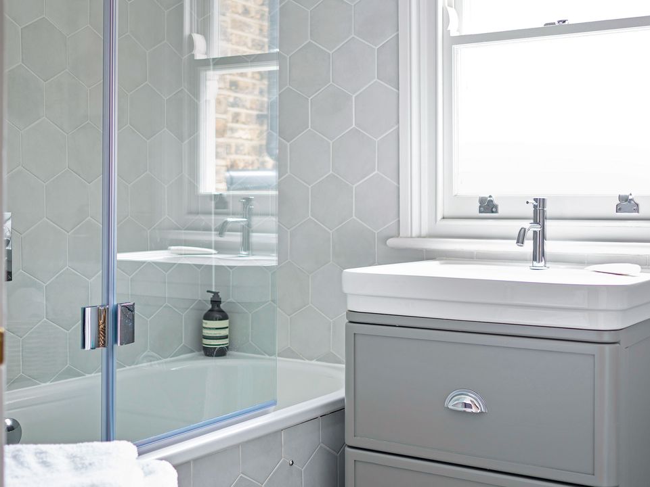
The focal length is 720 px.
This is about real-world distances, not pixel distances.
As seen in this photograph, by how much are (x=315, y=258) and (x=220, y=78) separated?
2.62 ft

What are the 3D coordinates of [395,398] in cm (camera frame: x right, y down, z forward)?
(15, 34, 156)

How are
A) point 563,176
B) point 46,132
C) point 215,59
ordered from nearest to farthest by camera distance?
1. point 46,132
2. point 215,59
3. point 563,176

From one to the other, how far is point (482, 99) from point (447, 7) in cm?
29

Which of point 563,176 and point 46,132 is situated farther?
point 563,176

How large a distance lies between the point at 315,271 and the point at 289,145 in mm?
419

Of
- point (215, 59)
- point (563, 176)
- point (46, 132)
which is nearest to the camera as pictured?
point (46, 132)

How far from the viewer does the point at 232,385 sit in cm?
166

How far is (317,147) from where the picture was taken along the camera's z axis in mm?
2262

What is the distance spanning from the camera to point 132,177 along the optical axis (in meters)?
1.44

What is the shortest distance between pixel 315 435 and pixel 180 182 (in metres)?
0.70

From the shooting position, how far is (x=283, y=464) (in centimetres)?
166

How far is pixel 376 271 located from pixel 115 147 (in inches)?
24.1

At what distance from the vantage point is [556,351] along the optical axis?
1.38 metres

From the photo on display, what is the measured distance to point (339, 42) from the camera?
2.22m

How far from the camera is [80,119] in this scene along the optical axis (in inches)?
54.1

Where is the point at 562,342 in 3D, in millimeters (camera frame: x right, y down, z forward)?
(456, 190, 1375)

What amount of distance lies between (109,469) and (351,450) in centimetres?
72

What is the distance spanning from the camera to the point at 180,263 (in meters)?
1.56

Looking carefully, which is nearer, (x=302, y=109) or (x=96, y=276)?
(x=96, y=276)

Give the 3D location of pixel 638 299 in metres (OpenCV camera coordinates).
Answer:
(0.60, 0.11, 1.38)

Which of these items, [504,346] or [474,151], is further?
[474,151]

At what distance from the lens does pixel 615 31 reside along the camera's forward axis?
1.88 m
